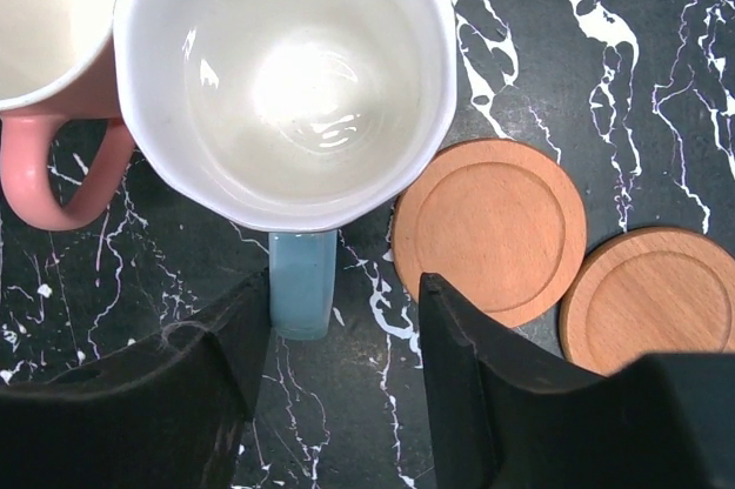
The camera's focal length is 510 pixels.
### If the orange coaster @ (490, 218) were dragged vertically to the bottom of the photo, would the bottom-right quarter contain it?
yes

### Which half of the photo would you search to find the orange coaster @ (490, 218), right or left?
right

